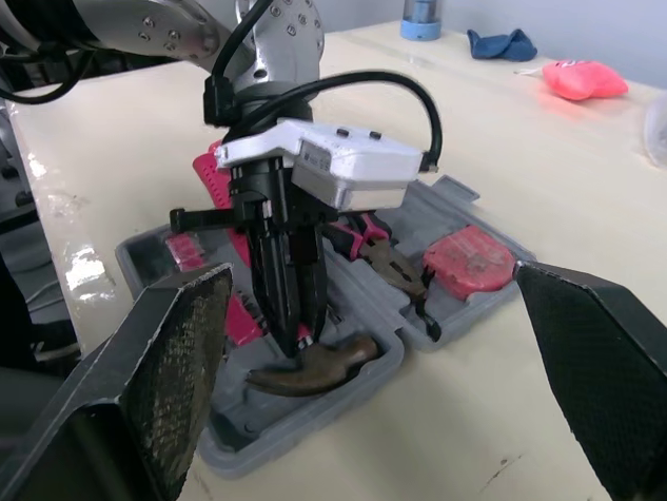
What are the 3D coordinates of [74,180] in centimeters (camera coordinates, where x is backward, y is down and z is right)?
(-41.2, -7.0, -26.1)

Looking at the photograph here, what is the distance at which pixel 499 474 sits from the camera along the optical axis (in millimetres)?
195

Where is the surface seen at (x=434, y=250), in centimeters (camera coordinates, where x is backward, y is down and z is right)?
(-29.0, 0.0, 7.1)

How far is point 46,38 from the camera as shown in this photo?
0.790 feet

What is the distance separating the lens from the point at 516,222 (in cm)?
34.2

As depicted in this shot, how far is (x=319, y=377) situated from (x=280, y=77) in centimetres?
16.0

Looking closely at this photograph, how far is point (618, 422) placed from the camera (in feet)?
0.213

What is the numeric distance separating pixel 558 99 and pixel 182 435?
62.0 cm

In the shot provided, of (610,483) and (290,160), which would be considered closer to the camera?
(610,483)

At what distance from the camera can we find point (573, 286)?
0.077 m

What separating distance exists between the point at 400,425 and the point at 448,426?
0.025m

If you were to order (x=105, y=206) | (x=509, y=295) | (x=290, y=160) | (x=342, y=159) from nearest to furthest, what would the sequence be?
(x=342, y=159)
(x=290, y=160)
(x=509, y=295)
(x=105, y=206)

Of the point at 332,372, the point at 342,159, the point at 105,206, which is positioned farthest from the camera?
the point at 105,206

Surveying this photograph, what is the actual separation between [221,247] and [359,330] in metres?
0.129

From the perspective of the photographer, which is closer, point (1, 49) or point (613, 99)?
point (1, 49)

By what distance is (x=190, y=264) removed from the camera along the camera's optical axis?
289 mm

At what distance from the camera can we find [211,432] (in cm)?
20.2

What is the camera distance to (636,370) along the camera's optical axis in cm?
6.1

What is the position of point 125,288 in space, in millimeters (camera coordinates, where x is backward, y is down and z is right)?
(-294, 27, -149)

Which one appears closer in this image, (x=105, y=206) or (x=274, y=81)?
(x=274, y=81)

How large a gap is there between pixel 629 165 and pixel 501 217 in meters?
0.179

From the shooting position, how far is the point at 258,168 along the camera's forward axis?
20.7 centimetres

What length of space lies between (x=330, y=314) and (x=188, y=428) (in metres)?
0.185
